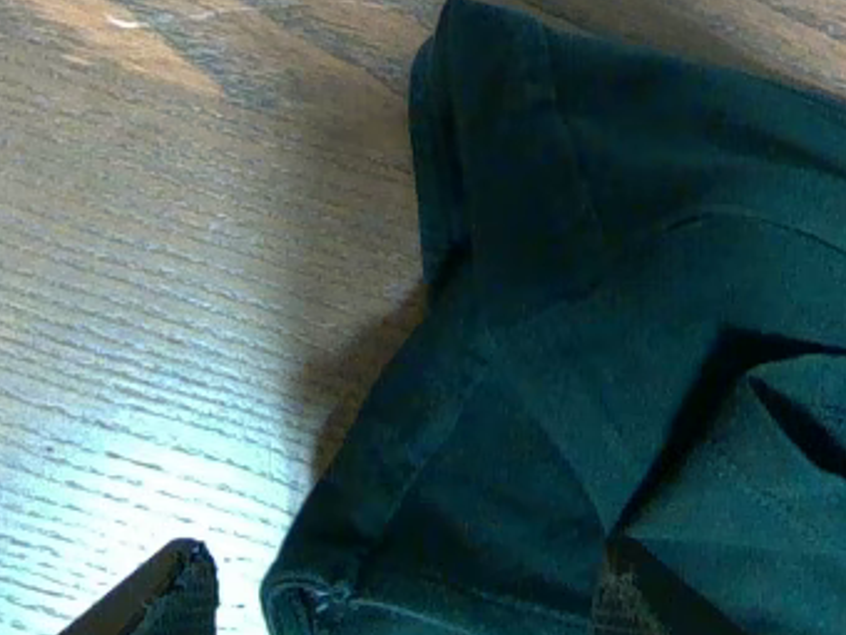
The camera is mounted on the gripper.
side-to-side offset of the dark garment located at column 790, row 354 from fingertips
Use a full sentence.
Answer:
For the fingers to line up with the dark garment located at column 790, row 354, the hand should shift 8.5cm to the right.
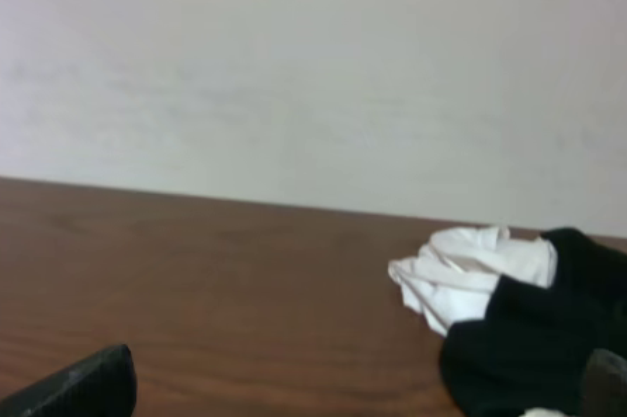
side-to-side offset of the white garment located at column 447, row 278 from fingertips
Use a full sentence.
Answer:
For the fingers to line up with the white garment located at column 447, row 278, the hand should shift 7.9cm to the right.
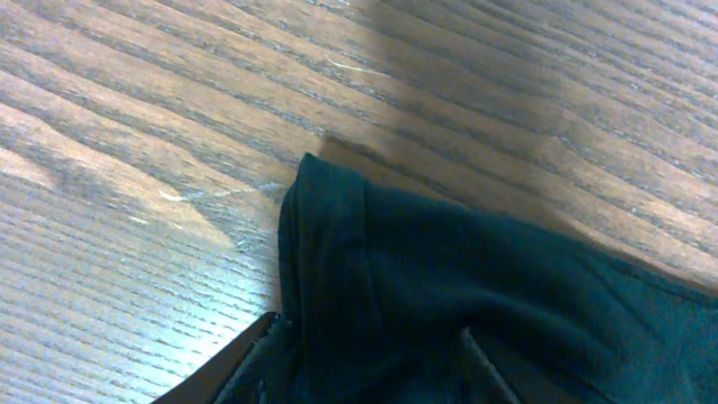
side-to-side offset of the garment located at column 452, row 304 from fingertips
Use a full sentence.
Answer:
For the fingers to line up with the garment located at column 452, row 304, the hand should shift 2.9cm to the right.
